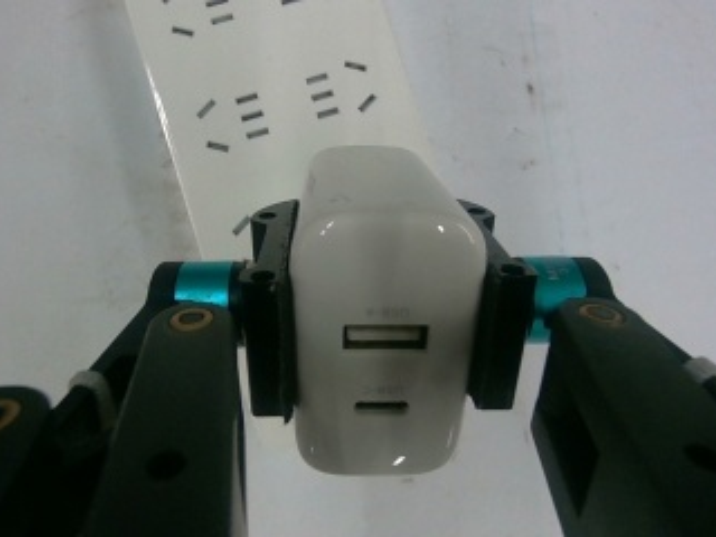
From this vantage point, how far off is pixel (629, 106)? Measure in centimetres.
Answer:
Roughly 21.3 centimetres from the viewpoint.
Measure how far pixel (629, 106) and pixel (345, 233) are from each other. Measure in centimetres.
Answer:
Just about 19.3 centimetres.
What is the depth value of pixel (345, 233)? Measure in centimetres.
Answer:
It's 7.4 centimetres away.
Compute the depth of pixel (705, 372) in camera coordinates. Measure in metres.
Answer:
It's roughly 0.069 metres from the lens.
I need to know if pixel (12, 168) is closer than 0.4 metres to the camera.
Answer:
yes
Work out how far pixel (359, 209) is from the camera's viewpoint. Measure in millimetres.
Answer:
76 millimetres from the camera.
